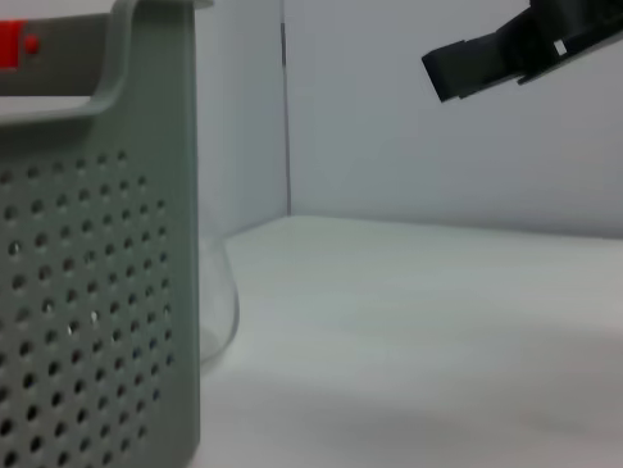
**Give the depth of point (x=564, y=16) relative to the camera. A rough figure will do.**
28 centimeters.

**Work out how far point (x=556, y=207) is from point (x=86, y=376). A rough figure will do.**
60 centimeters.

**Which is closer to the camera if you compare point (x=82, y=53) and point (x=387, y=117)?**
Point (x=82, y=53).

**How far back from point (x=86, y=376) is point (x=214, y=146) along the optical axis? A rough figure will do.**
48 centimeters.

